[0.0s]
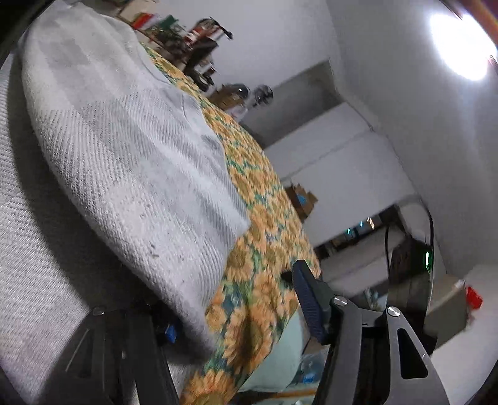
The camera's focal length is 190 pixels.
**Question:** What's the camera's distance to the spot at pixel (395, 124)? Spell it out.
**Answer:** seven feet

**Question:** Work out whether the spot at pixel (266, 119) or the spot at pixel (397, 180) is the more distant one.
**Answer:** the spot at pixel (266, 119)

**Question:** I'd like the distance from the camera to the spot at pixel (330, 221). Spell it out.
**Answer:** eleven feet

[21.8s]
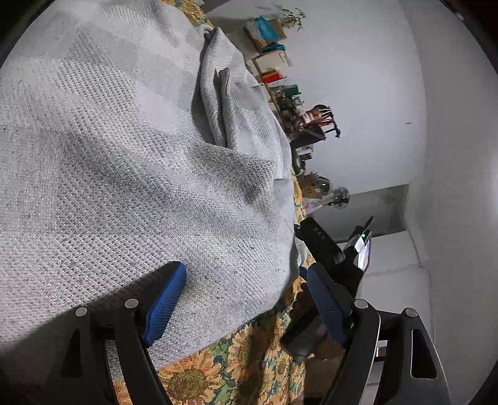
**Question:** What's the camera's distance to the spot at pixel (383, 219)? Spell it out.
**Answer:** twelve feet

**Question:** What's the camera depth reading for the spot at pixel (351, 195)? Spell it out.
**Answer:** ten feet

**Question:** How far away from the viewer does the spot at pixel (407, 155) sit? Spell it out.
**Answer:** seven feet

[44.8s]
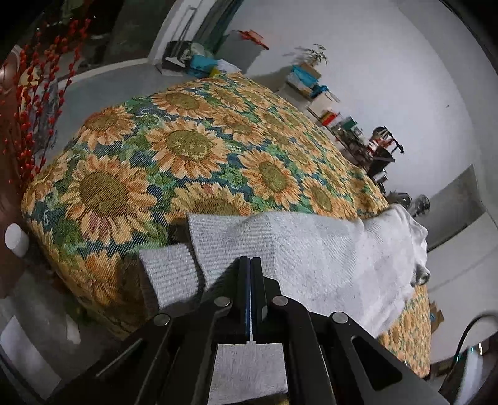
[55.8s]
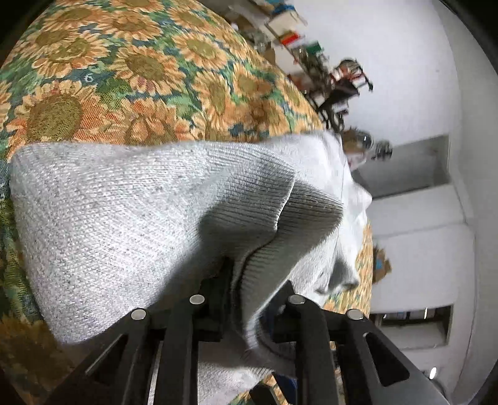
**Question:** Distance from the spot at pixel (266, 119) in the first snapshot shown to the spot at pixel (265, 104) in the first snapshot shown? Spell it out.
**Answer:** two feet

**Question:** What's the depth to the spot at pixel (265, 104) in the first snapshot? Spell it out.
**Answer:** nine feet

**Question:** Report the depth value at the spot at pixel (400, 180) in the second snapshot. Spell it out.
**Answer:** nine feet

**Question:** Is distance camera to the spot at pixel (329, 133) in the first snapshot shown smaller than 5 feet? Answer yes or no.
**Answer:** no

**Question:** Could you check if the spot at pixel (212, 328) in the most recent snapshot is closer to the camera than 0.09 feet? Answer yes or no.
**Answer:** no

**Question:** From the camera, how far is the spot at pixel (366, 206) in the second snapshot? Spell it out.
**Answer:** eleven feet

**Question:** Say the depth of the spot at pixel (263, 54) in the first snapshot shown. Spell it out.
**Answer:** seven feet

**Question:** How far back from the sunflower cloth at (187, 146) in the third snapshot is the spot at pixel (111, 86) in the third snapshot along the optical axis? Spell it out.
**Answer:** three feet

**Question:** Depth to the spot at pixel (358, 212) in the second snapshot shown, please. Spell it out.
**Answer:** eleven feet

